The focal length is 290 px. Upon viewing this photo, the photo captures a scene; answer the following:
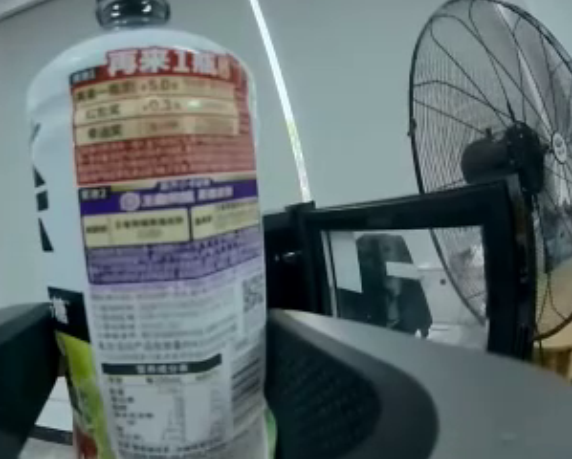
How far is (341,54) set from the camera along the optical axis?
142.6 cm

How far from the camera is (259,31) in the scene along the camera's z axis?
1326 mm

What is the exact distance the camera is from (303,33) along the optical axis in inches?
54.18

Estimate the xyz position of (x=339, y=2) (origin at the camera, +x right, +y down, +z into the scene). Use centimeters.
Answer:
(40.5, -120.8, 141.0)

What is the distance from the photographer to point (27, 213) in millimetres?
1136

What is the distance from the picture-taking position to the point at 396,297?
49.5cm

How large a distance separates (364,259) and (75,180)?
0.532m

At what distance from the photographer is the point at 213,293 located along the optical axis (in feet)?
0.232

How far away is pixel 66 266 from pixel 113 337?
0.022 m

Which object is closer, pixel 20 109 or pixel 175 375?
pixel 175 375

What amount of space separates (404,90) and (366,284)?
4.393ft

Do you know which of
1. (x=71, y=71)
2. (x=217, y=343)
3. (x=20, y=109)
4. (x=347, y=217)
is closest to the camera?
(x=71, y=71)

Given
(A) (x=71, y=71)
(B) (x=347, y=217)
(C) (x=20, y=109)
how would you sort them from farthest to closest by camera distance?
(C) (x=20, y=109) → (B) (x=347, y=217) → (A) (x=71, y=71)

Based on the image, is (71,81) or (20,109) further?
(20,109)

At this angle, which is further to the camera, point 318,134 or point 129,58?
point 318,134

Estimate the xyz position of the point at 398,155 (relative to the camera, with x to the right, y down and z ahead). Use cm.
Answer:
(58.1, -34.4, 151.9)

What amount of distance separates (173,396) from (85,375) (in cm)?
2.5

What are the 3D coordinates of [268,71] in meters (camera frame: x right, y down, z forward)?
(-0.040, -0.776, 1.351)

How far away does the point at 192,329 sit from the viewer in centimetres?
6.8

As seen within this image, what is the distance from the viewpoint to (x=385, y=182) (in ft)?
4.959

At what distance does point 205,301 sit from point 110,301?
23mm

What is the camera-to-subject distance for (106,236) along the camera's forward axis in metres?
0.057

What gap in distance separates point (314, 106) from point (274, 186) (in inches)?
17.61
